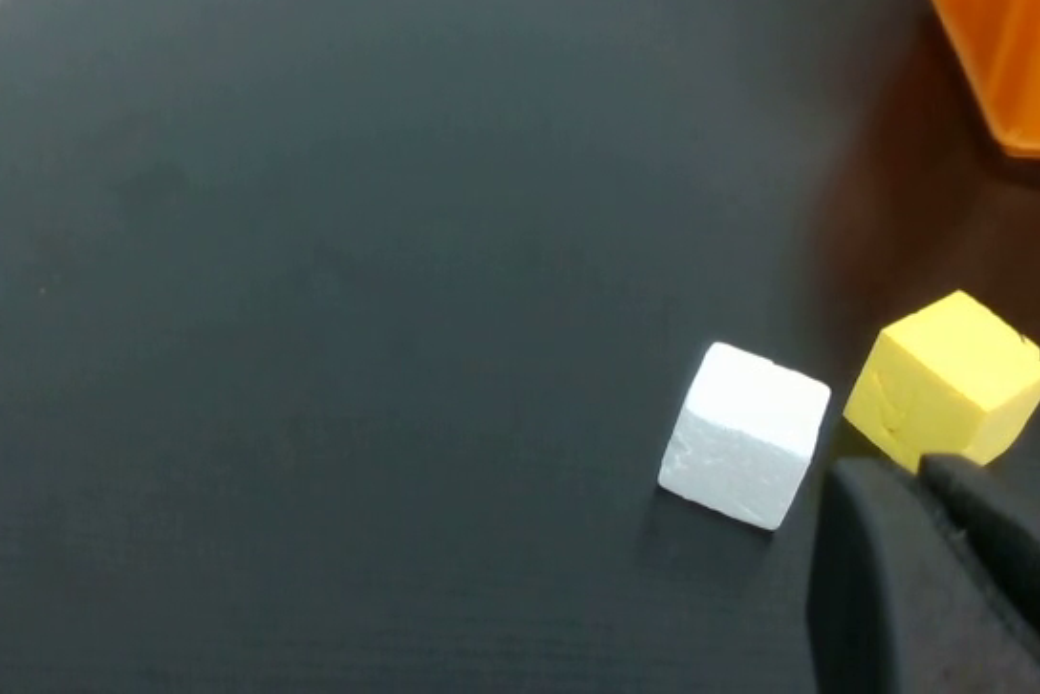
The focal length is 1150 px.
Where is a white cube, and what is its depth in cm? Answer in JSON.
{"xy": [744, 433], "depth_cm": 31.9}
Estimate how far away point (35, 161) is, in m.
0.437
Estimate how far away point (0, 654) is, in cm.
29.0
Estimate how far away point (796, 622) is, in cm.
31.7
